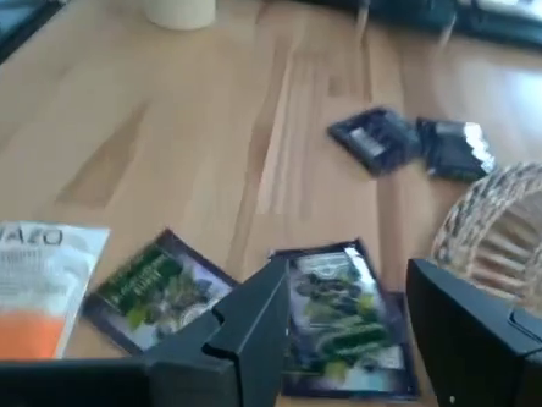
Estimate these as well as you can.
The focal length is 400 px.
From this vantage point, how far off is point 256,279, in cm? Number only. 9.1
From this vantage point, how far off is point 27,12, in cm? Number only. 40.8
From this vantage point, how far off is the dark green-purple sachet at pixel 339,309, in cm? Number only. 22.6
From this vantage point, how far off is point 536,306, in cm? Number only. 23.7
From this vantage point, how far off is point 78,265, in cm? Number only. 23.7
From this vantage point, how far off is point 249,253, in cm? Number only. 25.2
